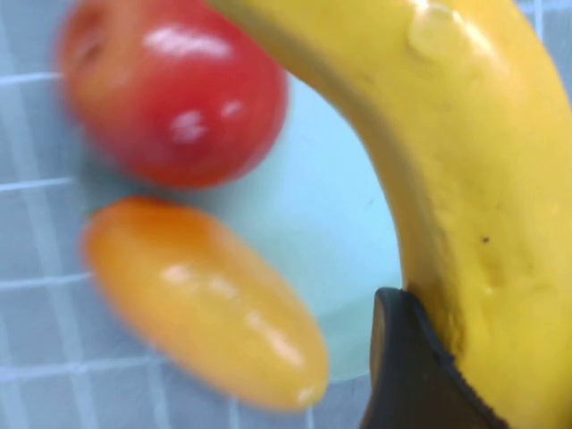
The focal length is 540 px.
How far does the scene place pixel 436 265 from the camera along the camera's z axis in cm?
8.9

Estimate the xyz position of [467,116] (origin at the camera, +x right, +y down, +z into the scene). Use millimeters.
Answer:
(26, -15, 76)

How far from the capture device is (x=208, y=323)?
19.1 cm

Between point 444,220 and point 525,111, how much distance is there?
0.063 feet

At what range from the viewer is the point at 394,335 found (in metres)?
0.090

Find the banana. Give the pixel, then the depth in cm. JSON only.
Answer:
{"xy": [474, 179], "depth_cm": 8.0}

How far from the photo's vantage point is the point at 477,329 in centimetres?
8.5

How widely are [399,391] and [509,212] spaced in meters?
0.031

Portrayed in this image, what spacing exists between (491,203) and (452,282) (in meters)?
0.015

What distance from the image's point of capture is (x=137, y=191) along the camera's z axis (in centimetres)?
21.9

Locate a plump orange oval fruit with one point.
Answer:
[206, 305]

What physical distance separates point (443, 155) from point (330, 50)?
0.074ft

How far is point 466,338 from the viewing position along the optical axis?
3.39 inches

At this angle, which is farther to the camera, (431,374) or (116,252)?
(116,252)

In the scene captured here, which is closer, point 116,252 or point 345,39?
point 345,39

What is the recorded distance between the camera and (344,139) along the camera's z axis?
215 mm

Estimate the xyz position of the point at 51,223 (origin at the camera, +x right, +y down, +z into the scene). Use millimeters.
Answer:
(-94, -1, 222)

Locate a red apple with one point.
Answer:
(171, 89)

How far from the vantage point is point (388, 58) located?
0.249ft

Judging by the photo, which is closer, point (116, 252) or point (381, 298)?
point (381, 298)

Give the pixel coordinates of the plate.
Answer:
(335, 224)
